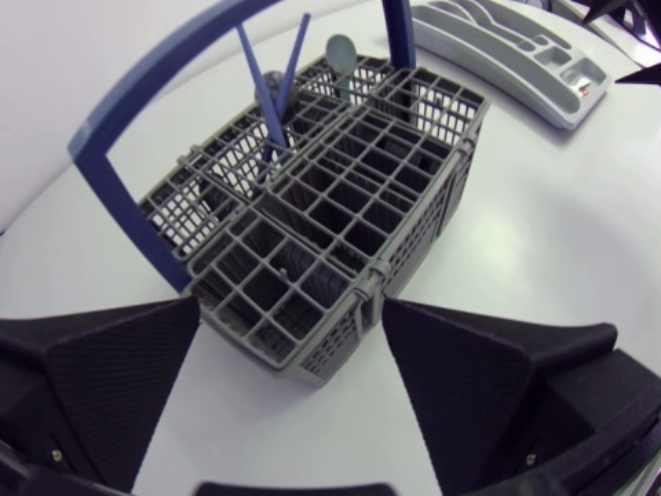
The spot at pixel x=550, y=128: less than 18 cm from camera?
No.

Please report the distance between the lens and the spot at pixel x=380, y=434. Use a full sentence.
The spot at pixel x=380, y=434 lies at roughly 19.9 cm from the camera.

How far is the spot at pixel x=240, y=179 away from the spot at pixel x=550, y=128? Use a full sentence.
A string stretched from the spot at pixel x=240, y=179 to the spot at pixel x=550, y=128 would measure 39.6 cm.

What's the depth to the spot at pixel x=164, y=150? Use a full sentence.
The photo places the spot at pixel x=164, y=150 at a depth of 39.0 cm.

